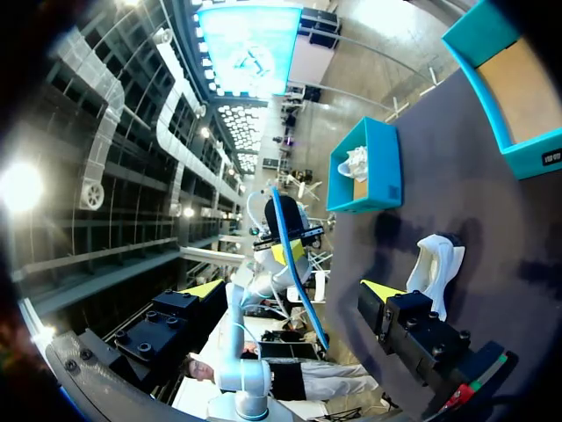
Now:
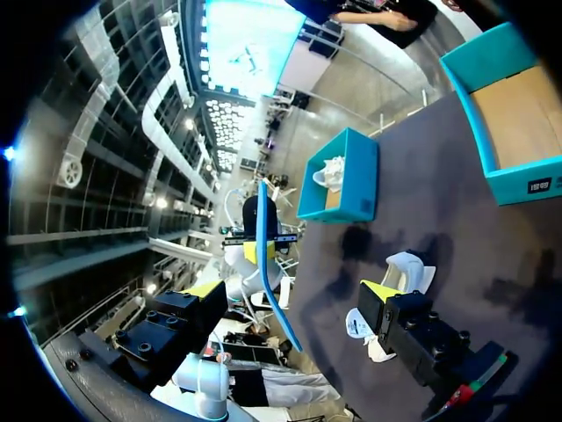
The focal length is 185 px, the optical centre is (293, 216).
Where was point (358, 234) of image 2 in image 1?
[389, 221]
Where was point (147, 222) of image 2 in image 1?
[175, 233]
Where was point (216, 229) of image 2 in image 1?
[246, 230]
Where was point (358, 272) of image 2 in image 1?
[394, 259]
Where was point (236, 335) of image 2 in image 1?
[274, 333]
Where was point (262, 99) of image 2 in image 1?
[274, 98]
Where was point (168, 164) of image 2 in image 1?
[190, 174]
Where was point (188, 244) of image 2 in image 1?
[219, 249]
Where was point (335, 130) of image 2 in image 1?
[351, 119]
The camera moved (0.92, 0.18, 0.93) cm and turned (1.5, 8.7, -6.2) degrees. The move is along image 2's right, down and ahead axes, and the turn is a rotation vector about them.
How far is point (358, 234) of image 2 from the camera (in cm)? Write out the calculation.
In image 1: (389, 221)
Lens distortion: too large to triangulate
Estimated depth ≈ 63.0 cm
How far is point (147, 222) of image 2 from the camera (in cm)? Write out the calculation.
In image 1: (175, 233)
Lens distortion: too large to triangulate
Estimated depth ≈ 483.0 cm
